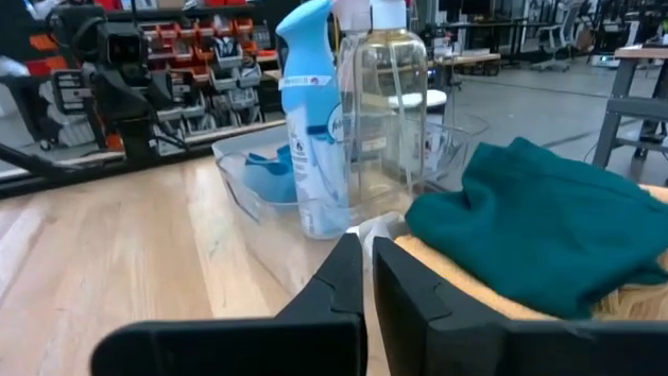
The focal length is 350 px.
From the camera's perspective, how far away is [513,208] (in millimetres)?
239

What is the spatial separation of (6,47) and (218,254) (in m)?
4.029

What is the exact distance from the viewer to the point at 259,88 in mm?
2386

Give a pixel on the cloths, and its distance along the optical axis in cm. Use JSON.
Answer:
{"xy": [536, 236], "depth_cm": 21.6}

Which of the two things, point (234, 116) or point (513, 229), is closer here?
point (513, 229)

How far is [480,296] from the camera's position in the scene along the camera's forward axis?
196 mm

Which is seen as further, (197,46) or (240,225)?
(197,46)

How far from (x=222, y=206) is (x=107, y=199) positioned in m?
0.217

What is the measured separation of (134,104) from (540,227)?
1.597ft

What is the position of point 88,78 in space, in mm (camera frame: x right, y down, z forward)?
(-325, -145, 455)

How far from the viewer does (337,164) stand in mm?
364

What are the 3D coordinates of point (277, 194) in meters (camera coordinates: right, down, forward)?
(-0.073, 0.009, 0.451)

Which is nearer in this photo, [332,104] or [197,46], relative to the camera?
[332,104]

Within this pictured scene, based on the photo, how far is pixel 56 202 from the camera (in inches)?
22.24

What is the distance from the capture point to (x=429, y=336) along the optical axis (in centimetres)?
5.7

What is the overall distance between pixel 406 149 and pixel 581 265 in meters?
0.206

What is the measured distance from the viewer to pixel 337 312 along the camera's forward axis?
60 mm

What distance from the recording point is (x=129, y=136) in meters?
0.652
